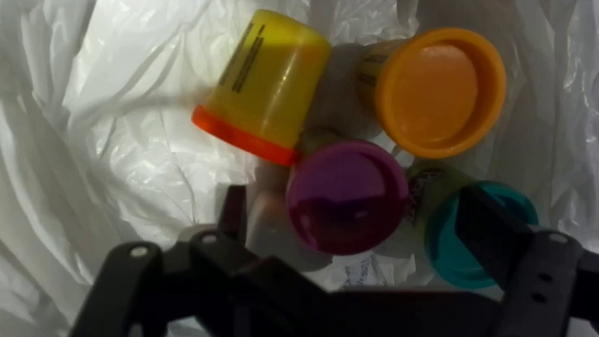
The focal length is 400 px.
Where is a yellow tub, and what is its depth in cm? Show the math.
Location: (277, 78)
Endpoints: (238, 148), (301, 23)
Span in pixels = √((301 - 238)² + (148 - 23)²) = 140 px
Physical span ≈ 5.8 cm
Distance from the camera = focal length · physical span / span in pixels = 400 · 5.8 / 140 = 16.6 cm
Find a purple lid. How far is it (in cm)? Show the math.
Location: (347, 180)
Endpoints: (289, 180), (404, 214)
Span in pixels = √((404 - 289)² + (214 - 180)²) = 120 px
Physical span ≈ 5.2 cm
Distance from the camera = focal length · physical span / span in pixels = 400 · 5.2 / 120 = 17.3 cm
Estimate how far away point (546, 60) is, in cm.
15.6
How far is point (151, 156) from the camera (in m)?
0.197
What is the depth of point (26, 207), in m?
0.153
